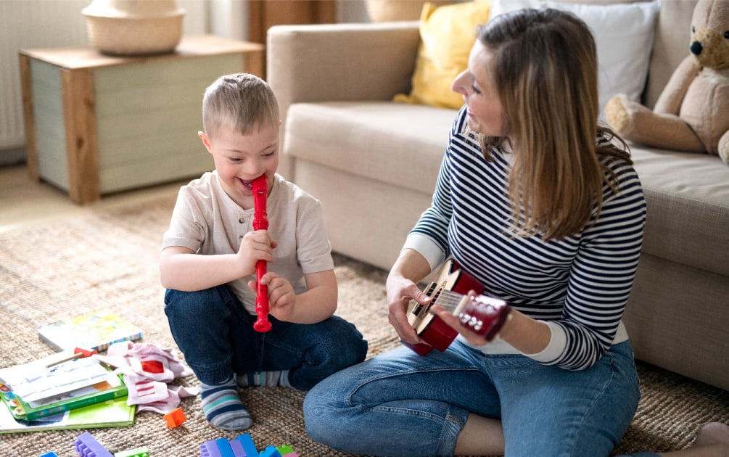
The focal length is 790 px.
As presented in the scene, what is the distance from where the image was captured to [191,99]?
111 inches

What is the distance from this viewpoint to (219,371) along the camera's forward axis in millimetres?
1413

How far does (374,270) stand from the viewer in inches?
84.7

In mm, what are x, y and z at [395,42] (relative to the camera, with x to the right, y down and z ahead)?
(94, -562, 2389)

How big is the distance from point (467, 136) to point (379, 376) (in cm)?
43

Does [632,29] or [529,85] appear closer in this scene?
[529,85]

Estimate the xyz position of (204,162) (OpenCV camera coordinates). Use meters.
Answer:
(-0.59, -0.25, 2.94)

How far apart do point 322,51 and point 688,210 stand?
1.14 metres

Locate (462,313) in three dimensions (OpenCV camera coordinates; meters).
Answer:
(0.13, 0.11, 1.03)

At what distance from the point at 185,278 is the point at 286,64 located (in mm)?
1024

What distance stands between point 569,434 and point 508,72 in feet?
1.68

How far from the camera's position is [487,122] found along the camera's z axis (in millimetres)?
1134

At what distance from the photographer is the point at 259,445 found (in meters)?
1.36

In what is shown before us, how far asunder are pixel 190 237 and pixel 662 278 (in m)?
0.92

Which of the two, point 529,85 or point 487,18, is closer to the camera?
point 529,85

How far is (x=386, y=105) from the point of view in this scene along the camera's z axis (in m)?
2.26

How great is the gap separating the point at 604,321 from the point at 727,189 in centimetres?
51

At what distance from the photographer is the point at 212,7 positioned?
3.31m

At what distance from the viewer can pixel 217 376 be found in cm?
142

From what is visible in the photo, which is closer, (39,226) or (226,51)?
(39,226)

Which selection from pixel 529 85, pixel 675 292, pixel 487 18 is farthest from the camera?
pixel 487 18

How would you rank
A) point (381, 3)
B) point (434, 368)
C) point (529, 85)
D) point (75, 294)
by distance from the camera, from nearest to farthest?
1. point (529, 85)
2. point (434, 368)
3. point (75, 294)
4. point (381, 3)

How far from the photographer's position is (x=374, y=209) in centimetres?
206
